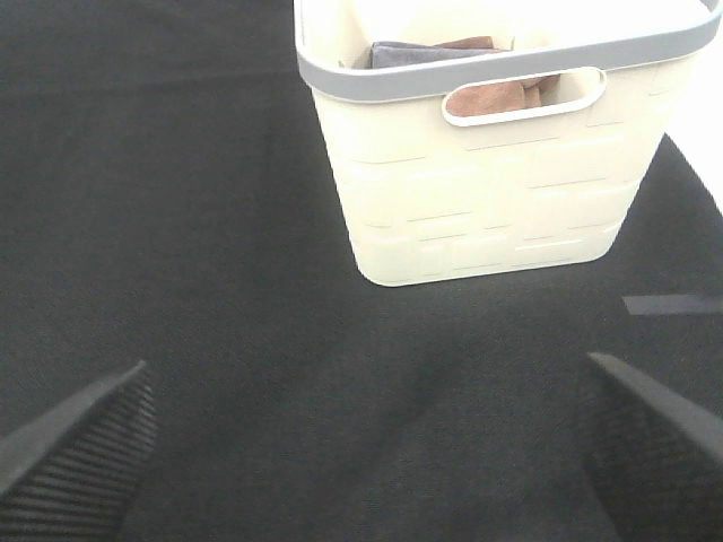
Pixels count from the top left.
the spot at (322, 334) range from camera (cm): 41.1
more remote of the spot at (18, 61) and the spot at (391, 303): spot at (18, 61)
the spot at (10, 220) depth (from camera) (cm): 50.0
